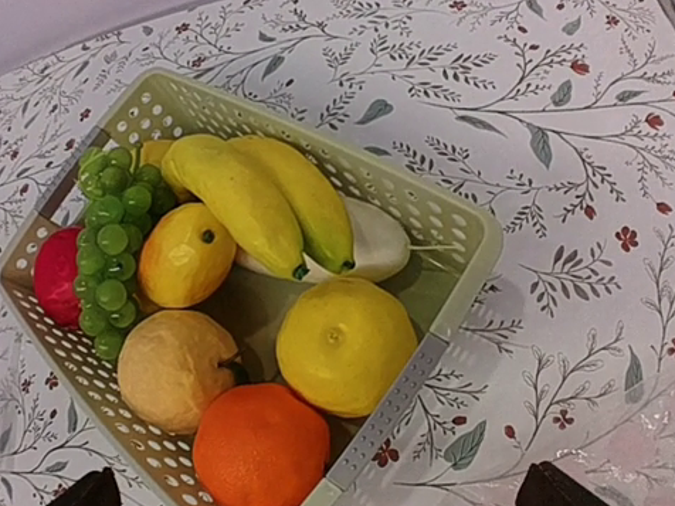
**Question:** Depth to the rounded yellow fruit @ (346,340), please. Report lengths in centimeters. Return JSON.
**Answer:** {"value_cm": 23.0}

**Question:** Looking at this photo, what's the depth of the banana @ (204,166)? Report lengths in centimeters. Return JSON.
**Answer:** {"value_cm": 24.8}

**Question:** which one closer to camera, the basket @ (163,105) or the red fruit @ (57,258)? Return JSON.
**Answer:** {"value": "red fruit"}

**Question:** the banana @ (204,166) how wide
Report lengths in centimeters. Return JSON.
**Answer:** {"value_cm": 3.1}

